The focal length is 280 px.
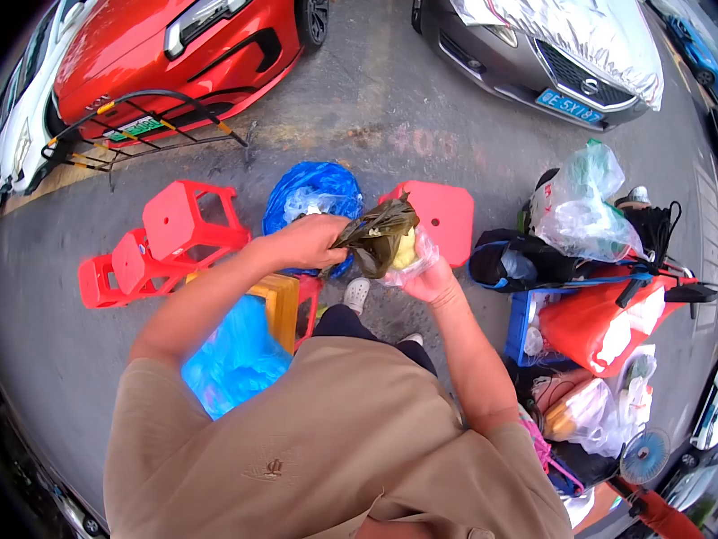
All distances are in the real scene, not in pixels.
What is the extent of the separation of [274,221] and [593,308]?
4.773ft

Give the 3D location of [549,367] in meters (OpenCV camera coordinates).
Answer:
(0.767, 0.397, 0.875)

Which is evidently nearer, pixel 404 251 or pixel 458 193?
pixel 404 251

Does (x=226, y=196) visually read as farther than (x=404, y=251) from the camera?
Yes

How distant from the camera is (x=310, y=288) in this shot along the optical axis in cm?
130.3

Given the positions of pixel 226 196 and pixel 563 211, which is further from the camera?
pixel 226 196

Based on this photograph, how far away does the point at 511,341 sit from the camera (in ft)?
3.793

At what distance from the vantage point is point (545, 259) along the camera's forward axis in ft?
3.055

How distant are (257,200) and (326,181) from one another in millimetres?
443

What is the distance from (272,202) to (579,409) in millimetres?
1652

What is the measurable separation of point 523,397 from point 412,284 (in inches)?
32.44

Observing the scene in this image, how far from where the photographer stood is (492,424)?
361mm

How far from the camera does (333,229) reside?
408 mm

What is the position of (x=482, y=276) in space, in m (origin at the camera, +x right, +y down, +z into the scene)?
(0.479, 0.027, 1.001)

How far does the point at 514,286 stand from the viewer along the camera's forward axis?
3.008 feet

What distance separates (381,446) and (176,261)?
1324mm

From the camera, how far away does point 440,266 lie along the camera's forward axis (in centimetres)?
44.0

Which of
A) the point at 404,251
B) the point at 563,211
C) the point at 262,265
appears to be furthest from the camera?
the point at 563,211

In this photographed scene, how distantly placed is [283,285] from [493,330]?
1251mm

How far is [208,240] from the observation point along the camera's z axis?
117.4 centimetres

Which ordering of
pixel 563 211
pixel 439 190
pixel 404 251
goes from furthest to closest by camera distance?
pixel 439 190, pixel 563 211, pixel 404 251

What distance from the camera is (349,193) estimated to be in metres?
1.322

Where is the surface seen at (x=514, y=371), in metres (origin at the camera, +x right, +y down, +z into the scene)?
(0.750, 0.499, 1.130)
